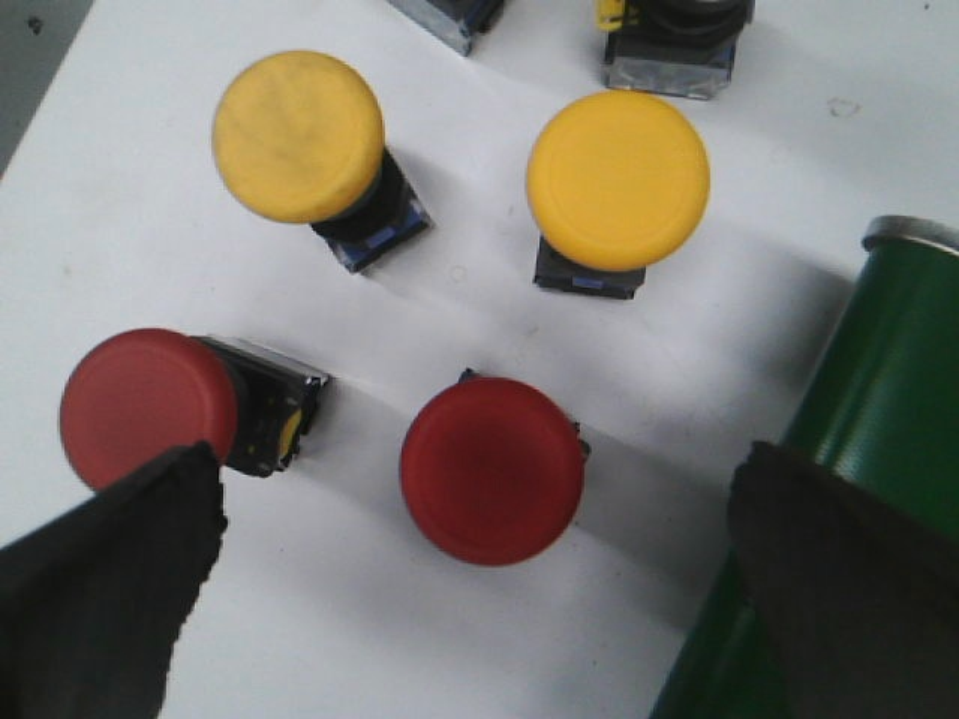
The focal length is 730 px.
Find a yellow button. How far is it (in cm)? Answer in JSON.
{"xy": [618, 173], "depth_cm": 15.3}
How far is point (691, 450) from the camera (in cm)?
22.1
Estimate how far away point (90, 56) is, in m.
0.242
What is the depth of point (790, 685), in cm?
8.8
